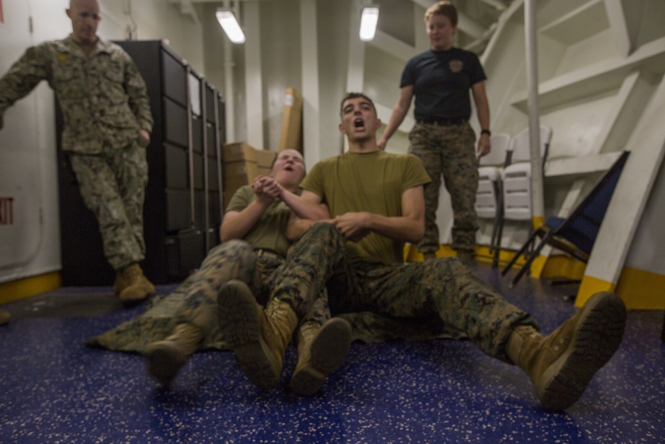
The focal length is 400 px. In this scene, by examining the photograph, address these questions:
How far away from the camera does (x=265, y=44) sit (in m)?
5.39

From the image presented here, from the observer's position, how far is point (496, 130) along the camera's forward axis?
3863 mm

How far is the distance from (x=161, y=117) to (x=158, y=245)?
897mm

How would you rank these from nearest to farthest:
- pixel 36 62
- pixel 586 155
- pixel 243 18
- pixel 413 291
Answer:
pixel 413 291 < pixel 36 62 < pixel 586 155 < pixel 243 18

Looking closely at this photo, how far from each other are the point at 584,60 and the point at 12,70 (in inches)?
152

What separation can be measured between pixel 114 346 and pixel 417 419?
1.10 meters

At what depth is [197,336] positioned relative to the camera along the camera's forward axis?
1063 mm

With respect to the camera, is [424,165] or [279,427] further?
[424,165]

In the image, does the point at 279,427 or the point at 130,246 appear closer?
the point at 279,427

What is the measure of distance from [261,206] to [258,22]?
4513 mm

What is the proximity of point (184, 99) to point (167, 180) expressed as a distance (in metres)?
0.83

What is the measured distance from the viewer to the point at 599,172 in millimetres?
2678

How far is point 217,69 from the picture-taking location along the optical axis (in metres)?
5.38

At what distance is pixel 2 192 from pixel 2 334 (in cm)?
98

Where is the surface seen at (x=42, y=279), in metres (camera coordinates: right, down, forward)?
(-1.85, 0.37, 2.57)

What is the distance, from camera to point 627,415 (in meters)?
0.89

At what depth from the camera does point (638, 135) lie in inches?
78.2

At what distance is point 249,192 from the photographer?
171cm

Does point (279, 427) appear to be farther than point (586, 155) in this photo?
No

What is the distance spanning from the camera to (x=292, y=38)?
211 inches

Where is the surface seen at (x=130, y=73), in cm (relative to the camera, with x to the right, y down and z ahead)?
(-121, -89, 240)

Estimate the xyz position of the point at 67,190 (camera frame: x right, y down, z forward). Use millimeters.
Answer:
(-1781, -215, 2699)

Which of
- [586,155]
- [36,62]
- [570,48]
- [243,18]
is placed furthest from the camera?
[243,18]
